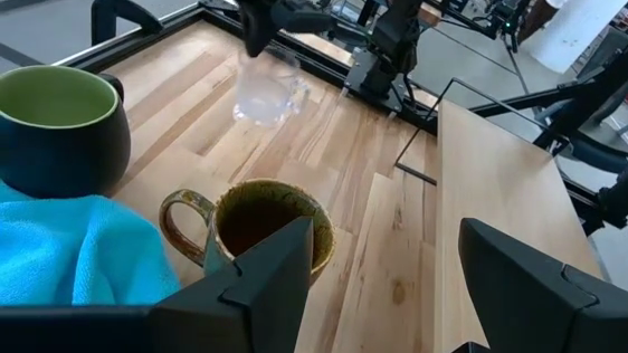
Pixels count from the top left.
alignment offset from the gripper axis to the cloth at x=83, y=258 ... left: 0.231 m and down: 0.105 m
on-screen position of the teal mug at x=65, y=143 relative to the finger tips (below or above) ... above
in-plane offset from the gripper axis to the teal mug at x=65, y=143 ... left: 0.248 m and down: 0.021 m
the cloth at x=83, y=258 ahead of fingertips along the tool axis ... 0.146 m
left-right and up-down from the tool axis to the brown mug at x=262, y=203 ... left: 0.102 m and down: 0.086 m
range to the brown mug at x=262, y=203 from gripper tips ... 0.248 m
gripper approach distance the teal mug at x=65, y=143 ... 0.182 m
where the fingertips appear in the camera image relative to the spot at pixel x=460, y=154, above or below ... below
